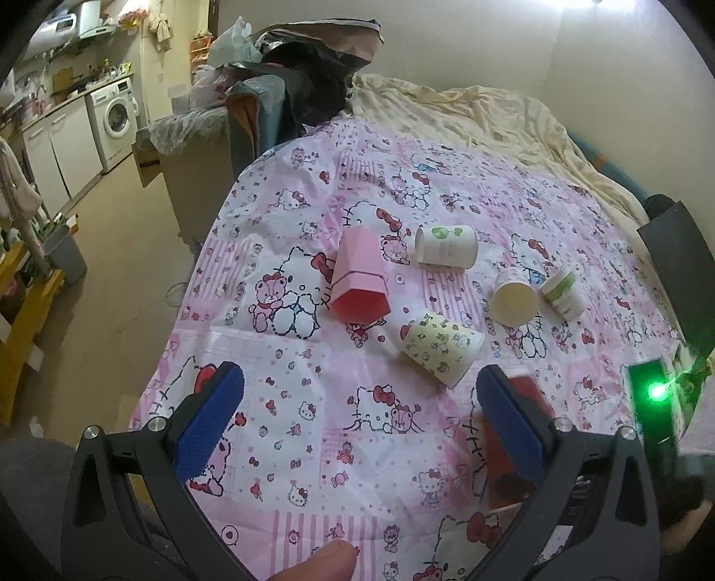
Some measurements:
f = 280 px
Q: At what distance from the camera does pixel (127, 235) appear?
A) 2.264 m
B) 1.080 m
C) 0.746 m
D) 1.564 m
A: B) 1.080 m
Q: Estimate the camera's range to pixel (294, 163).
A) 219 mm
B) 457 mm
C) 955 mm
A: B) 457 mm
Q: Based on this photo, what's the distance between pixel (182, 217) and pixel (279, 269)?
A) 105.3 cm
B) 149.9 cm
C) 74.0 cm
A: C) 74.0 cm
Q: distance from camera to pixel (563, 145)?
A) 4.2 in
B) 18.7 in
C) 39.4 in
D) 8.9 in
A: C) 39.4 in
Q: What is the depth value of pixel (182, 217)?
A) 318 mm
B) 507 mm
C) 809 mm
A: C) 809 mm
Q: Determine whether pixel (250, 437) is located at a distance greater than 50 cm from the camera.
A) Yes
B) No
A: B) No
